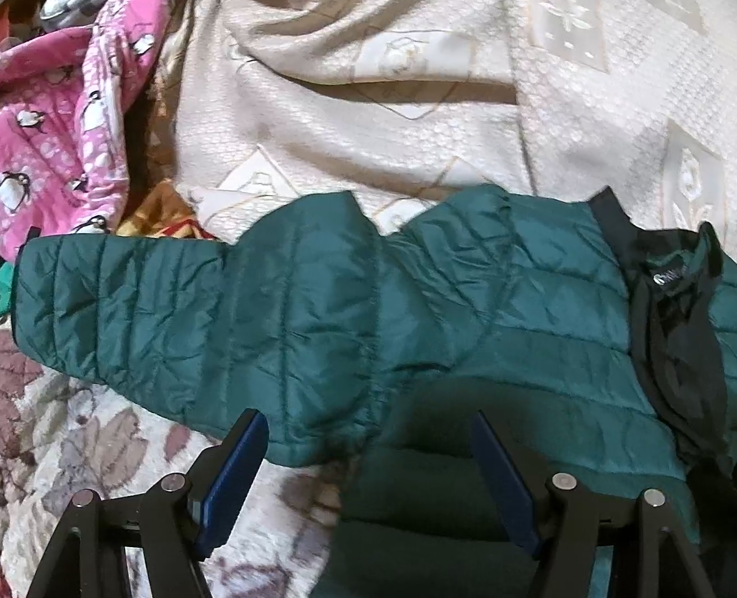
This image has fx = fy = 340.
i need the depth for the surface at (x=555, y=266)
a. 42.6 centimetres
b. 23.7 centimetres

b.

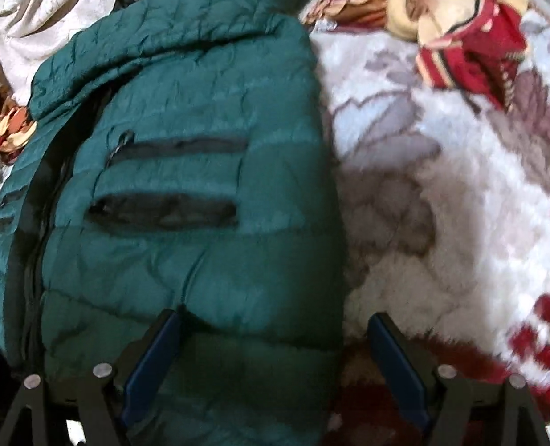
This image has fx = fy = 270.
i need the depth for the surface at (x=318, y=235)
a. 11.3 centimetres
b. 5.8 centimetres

a.

